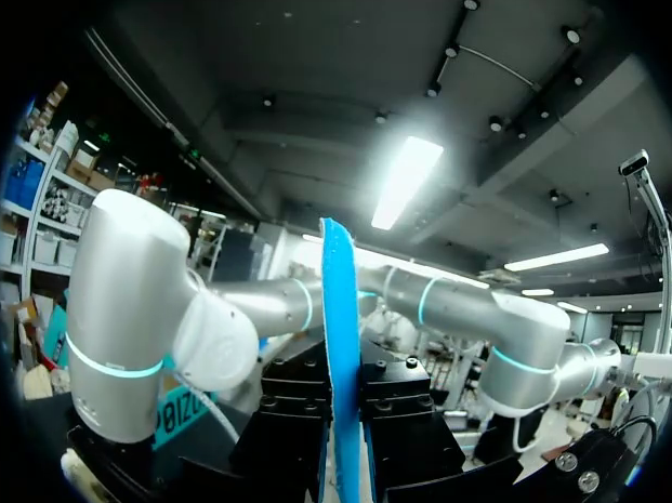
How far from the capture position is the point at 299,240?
6.65m

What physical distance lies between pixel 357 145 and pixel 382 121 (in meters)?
0.45

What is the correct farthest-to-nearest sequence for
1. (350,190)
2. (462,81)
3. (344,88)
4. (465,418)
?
(350,190) → (344,88) → (462,81) → (465,418)

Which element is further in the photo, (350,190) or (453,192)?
(350,190)

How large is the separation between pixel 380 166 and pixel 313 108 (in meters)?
1.51

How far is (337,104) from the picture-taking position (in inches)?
93.68

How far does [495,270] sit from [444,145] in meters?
5.16

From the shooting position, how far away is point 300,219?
21.510 feet

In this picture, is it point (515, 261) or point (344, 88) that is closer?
point (344, 88)

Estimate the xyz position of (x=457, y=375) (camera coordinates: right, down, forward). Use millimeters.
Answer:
(1088, 1123, 1635)

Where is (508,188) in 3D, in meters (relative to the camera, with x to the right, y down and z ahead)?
(2.442, -0.942, 2.512)

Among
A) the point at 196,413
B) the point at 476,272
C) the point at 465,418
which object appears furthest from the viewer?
the point at 476,272

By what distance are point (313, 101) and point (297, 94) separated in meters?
0.23

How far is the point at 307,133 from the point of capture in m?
2.75

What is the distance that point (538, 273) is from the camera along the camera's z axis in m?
4.26

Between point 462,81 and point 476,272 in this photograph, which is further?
point 476,272

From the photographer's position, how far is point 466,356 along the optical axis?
5.266 ft

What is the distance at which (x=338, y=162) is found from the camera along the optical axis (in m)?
3.86

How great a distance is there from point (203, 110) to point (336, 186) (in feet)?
10.34

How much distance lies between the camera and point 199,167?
3.51 m

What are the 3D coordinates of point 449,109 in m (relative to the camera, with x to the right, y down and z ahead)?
(1.173, -1.532, 1.869)

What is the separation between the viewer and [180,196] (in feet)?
11.27

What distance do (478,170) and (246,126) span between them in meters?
3.34
